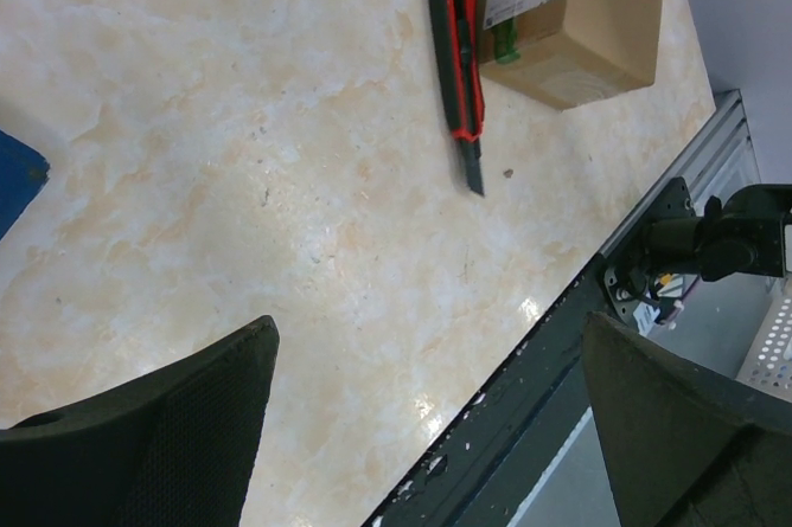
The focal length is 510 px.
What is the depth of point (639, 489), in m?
0.108
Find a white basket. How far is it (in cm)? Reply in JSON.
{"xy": [773, 371], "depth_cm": 70.1}
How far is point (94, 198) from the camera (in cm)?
26.2
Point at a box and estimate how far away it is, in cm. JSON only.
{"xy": [572, 25], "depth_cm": 34.4}
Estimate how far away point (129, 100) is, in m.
0.270
